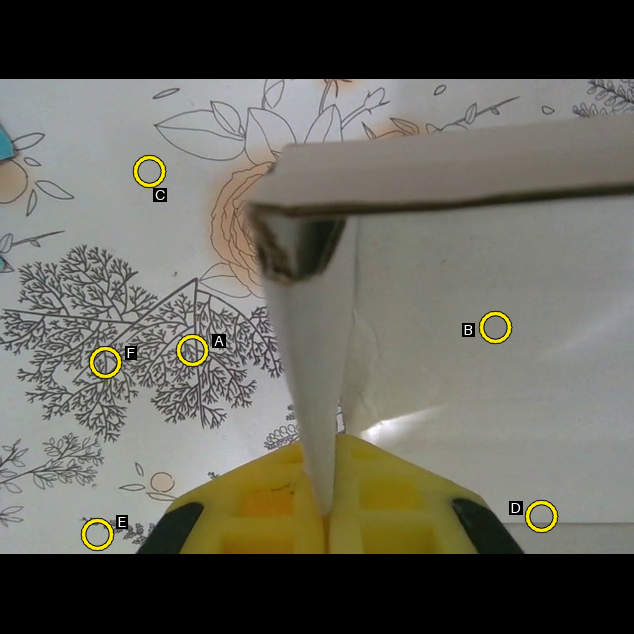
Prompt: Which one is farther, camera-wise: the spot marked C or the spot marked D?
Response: The spot marked D

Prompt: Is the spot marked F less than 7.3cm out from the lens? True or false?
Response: False

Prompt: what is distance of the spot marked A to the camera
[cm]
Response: 12.1cm

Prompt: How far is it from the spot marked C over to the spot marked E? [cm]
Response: 11.8cm

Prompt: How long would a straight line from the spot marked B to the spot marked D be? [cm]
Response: 7.6cm

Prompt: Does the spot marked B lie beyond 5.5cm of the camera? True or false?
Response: True

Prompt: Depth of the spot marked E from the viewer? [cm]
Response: 12.6cm

